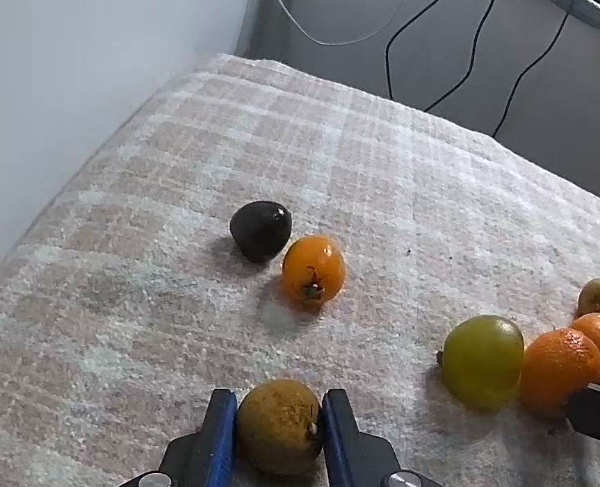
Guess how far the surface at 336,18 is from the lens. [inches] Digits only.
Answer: 20.9
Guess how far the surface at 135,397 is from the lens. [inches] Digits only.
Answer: 4.6
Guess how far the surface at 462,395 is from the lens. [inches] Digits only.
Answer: 5.5
